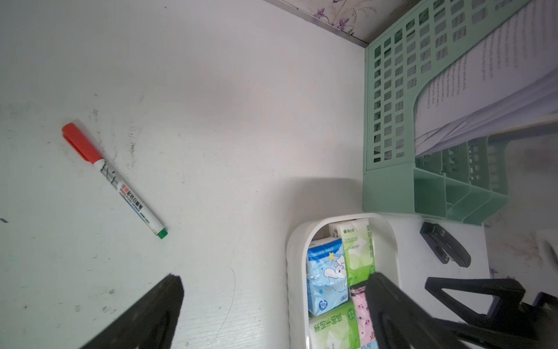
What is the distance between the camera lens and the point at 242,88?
290mm

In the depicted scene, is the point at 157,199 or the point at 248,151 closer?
the point at 157,199

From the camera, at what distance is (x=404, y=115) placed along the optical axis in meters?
0.32

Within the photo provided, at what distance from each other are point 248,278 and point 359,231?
0.526ft

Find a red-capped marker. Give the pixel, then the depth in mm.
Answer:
(113,179), 208 mm

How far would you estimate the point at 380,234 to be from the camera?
290mm

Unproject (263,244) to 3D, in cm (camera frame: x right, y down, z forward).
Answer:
(-1.7, 9.5, 27.5)

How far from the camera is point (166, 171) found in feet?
0.77

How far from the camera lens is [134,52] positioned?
0.24 m

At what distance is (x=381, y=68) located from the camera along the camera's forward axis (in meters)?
0.38

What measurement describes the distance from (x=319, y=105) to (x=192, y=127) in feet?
0.70

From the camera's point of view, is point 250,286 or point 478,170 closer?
point 250,286

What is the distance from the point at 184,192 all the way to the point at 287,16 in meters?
0.32

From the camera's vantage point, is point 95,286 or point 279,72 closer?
point 95,286

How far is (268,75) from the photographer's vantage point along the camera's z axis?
31.1 centimetres

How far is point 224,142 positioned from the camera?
26.9 centimetres

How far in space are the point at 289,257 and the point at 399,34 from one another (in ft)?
1.33

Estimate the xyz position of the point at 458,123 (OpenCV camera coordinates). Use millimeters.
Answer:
(229, -57, 244)
